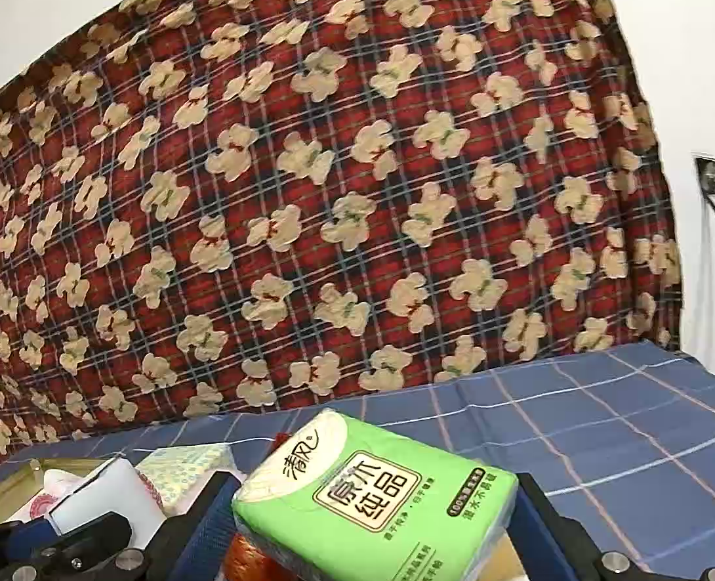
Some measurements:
> Determine whether the spot at pixel (389,127) or the spot at pixel (582,542) is closer to the camera.
Options: the spot at pixel (389,127) | the spot at pixel (582,542)
the spot at pixel (582,542)
> Relative to the camera, is the green tissue pack at (376,525) nearer than the blue checked tablecloth at (661,443)?
Options: No | Yes
Yes
> What depth would a depth sensor at the camera report for the spot at pixel (239,444)?
Options: 25.6 in | 17.2 in
17.2 in
> camera distance: the spot at pixel (468,390) less than the spot at pixel (236,522)?
Options: Yes | No
No
